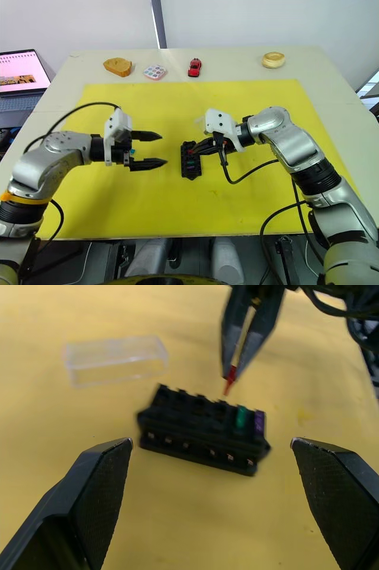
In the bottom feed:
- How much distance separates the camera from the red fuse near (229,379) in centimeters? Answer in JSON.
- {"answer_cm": 16.5}
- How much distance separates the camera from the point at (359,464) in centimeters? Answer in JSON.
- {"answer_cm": 7.1}
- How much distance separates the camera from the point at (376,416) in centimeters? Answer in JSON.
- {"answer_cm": 25.7}
